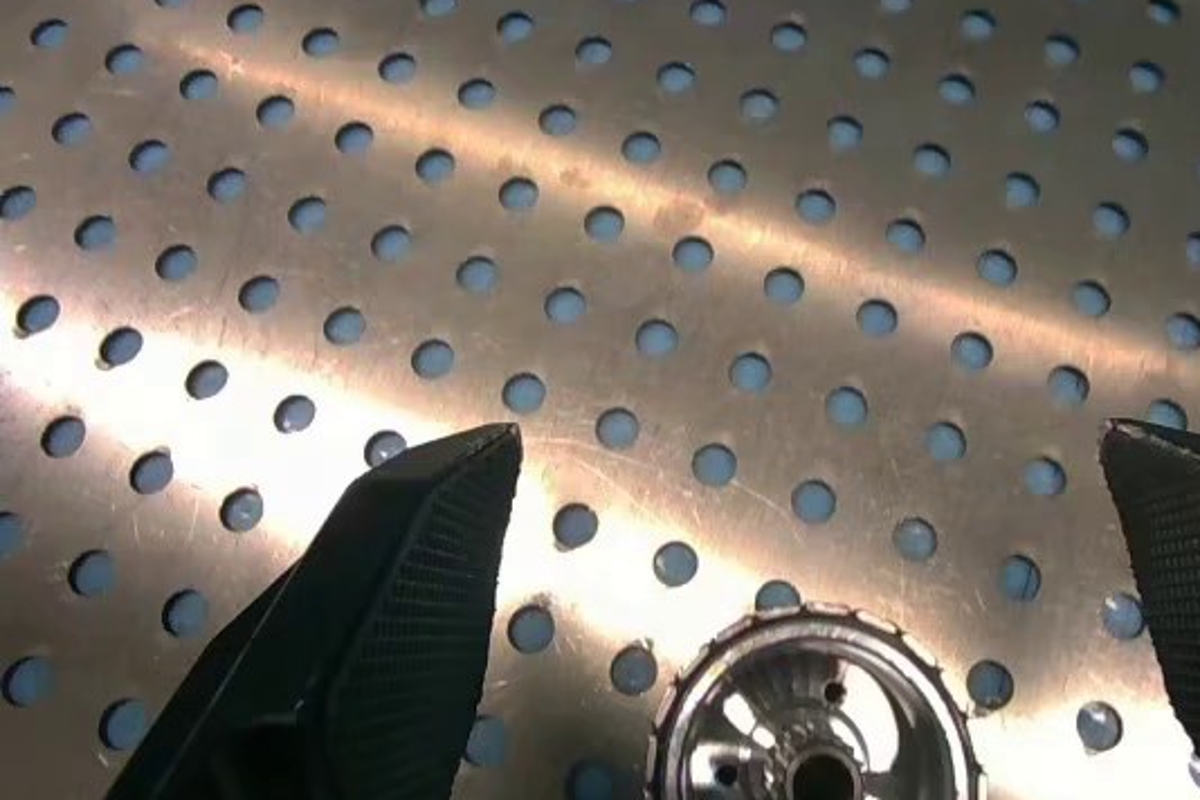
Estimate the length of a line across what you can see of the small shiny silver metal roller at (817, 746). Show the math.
Actual size: about 3.8 cm
Edges: (650, 745), (971, 748)
Size in pixels = sqrt((971 - 650)^2 + (748 - 745)^2) = 321 px
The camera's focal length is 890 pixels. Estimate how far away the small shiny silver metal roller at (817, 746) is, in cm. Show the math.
Depth = focal length * actual size / size in pixels = 890 * 3.8 / 321 = 10.5 cm
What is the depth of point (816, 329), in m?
0.149
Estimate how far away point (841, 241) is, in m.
0.155
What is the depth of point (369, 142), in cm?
15.8
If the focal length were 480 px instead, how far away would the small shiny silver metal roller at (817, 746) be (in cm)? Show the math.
Depth = focal length * actual size / size in pixels = 480 * 3.8 / 321 = 5.7 cm
